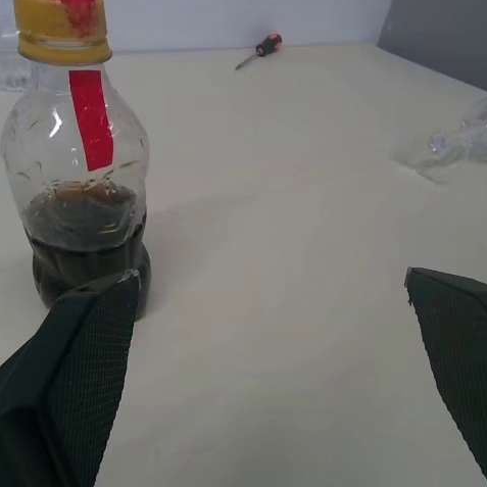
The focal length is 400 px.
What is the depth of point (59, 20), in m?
0.127
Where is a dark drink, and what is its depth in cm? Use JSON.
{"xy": [86, 243], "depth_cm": 17.6}
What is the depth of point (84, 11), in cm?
12.8
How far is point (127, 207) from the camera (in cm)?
17.6
